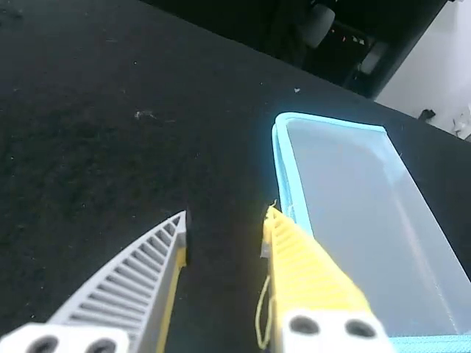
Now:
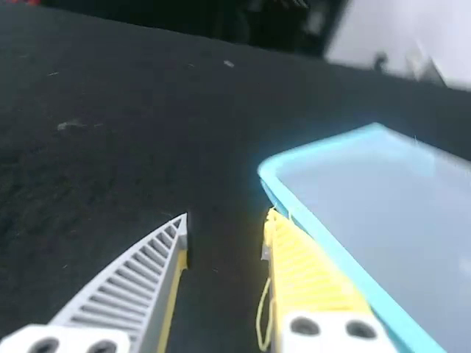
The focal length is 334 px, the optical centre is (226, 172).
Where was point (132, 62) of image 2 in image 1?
[207, 68]
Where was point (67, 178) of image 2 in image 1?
[135, 164]
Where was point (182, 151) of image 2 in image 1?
[243, 163]
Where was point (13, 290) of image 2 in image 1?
[74, 258]
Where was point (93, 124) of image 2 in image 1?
[165, 119]
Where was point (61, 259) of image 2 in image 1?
[121, 239]
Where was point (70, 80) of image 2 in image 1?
[149, 72]
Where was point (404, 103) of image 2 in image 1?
[460, 167]
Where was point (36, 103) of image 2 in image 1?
[116, 87]
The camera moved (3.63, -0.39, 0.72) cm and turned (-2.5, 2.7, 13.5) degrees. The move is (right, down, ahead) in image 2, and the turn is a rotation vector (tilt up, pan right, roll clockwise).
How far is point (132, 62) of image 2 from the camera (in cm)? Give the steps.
In image 1: (207, 68)
Lens distortion: small
Without the rotation = (207, 68) rotated by (2.5, -2.7, -13.5) degrees = (165, 61)
Disparity in x = 165 - 132 = 33 px
Pixels from centre = 165 - 226 = -61 px
Depth = (focal length * move right - pixels from centre * move ahead) / disparity = (334 * 3.63 - (-61) * 0.72) / 33 = (1212.42 - (-43.92)) / 33 = 1256.34 / 33 = 38.1 cm
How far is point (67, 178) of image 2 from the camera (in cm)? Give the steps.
In image 1: (135, 164)
Lens distortion: small
Without the rotation = (135, 164) rotated by (2.5, -2.7, -13.5) degrees = (117, 173)
Disparity in x = 117 - 67 = 50 px
Pixels from centre = 117 - 226 = -109 px
Depth = (focal length * move right - pixels from centre * move ahead) / disparity = (334 * 3.63 - (-109) * 0.72) / 50 = (1212.42 - (-78.48)) / 50 = 1290.9 / 50 = 25.8 cm
